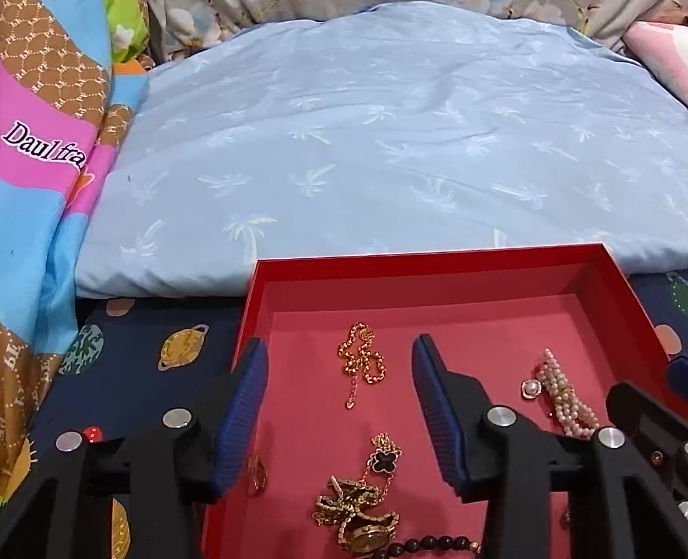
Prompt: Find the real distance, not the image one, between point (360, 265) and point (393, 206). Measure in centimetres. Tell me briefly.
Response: Point (360, 265) and point (393, 206) sit about 7.7 centimetres from each other.

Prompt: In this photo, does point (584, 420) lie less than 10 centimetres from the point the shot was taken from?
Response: no

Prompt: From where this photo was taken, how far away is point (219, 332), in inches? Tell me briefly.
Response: In this image, the depth of point (219, 332) is roughly 10.1 inches.

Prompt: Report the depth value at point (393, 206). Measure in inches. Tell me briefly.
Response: Point (393, 206) has a depth from the camera of 11.4 inches.

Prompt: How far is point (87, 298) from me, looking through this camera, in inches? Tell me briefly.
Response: The camera sees point (87, 298) at a depth of 10.4 inches.

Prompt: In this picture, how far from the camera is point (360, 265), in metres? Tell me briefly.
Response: Point (360, 265) appears at a camera distance of 0.237 metres.

